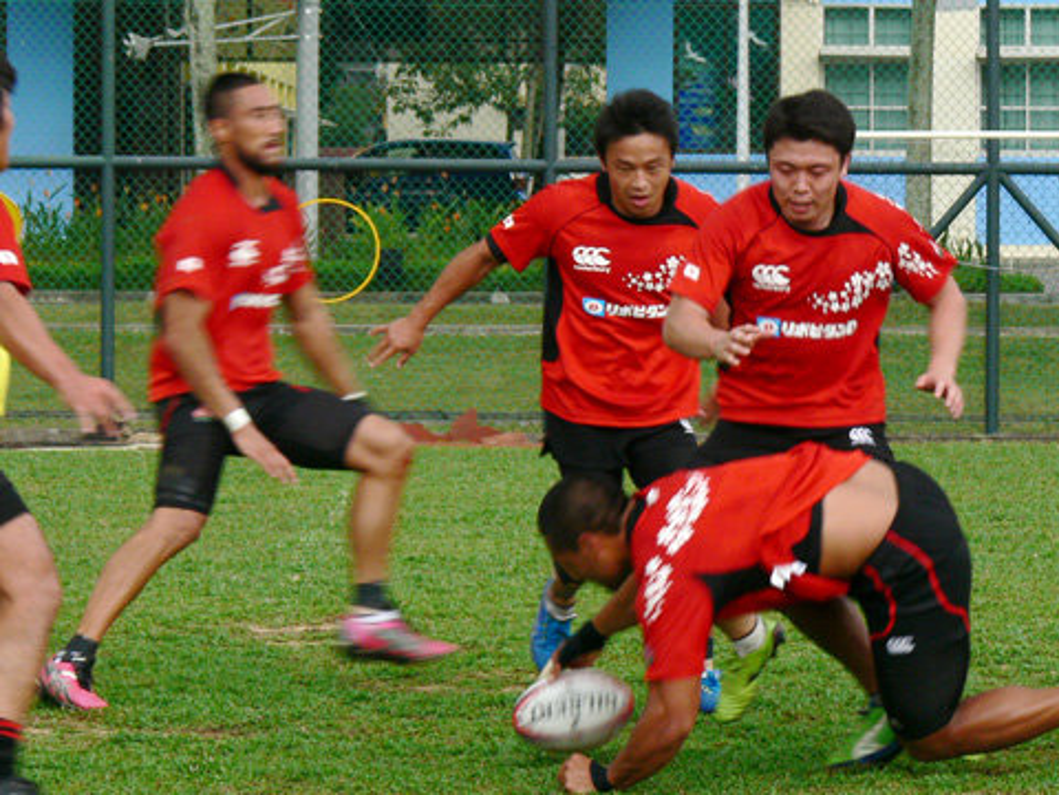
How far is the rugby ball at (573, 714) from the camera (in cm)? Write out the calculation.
Edge pixels: (512, 719), (634, 702)
Actual span ≈ 35.3 cm
Span in pixels = √((634 - 512)² + (719 - 702)²) = 123 px
Focal length ≈ 3810 px
Distance from the camera = focal length · actual span / span in pixels = 3810 · 35.3 / 123 = 1093.4 cm
